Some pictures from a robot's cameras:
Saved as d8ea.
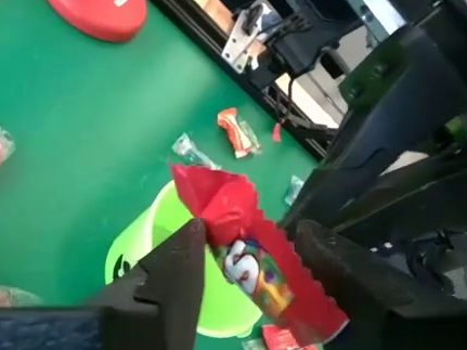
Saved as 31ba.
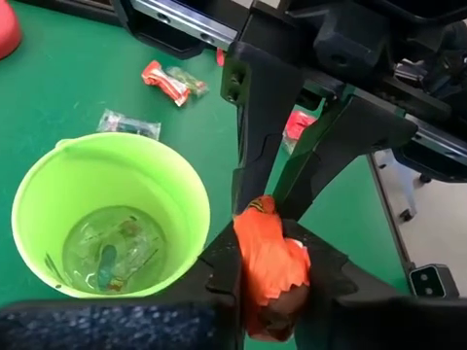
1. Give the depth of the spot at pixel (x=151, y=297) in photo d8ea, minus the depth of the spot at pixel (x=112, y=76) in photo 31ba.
-406 mm.
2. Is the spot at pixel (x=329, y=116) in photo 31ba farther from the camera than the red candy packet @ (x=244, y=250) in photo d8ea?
Yes.
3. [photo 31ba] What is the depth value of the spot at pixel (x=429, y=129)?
Approx. 134 mm.
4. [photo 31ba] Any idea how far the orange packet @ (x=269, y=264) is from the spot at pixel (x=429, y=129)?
Approx. 106 mm.
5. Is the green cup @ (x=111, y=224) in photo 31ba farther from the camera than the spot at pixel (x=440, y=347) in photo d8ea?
Yes.
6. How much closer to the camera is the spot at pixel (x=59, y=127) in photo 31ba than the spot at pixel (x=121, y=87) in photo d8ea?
59 mm.
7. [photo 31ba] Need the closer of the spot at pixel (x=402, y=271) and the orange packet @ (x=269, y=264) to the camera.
The orange packet @ (x=269, y=264).
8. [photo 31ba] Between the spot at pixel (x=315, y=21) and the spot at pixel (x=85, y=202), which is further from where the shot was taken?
The spot at pixel (x=85, y=202).
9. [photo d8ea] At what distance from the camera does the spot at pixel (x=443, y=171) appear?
Approx. 111 mm.
